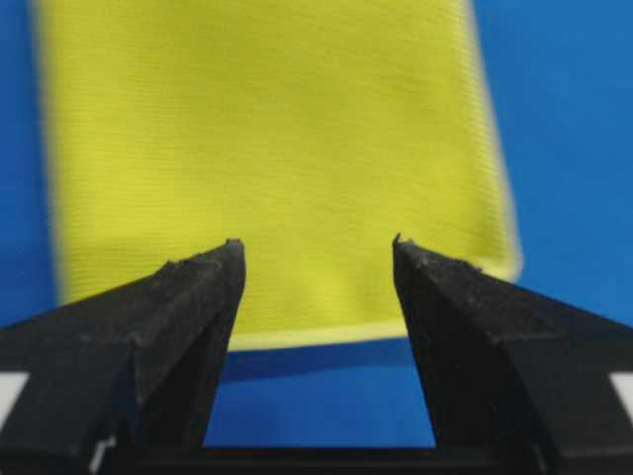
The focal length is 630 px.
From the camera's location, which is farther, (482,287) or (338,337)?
(338,337)

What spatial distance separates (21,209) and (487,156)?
16.6 cm

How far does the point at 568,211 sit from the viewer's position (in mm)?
239

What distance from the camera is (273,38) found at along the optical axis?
8.91 inches

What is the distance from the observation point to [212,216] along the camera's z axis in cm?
21.3

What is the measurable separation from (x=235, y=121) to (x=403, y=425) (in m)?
0.120

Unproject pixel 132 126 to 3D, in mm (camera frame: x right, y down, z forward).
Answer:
(-59, -37, 215)

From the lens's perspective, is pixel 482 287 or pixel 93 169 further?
pixel 93 169

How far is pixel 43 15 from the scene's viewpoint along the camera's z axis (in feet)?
0.723

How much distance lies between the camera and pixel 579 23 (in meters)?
0.254

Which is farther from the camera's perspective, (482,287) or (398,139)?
(398,139)

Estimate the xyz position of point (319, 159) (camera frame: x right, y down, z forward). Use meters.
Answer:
(0.005, -0.026, 0.223)

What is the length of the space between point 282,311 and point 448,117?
0.094 meters

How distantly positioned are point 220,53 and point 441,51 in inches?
3.24

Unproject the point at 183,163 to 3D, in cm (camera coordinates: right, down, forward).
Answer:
(-4.2, -2.4, 21.5)

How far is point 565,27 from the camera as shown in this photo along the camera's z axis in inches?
9.96

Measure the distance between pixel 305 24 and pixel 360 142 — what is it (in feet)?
0.157

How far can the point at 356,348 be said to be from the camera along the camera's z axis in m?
0.222

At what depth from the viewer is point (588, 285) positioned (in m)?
0.234

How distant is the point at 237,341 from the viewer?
205 millimetres

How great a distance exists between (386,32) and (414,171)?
0.177 ft
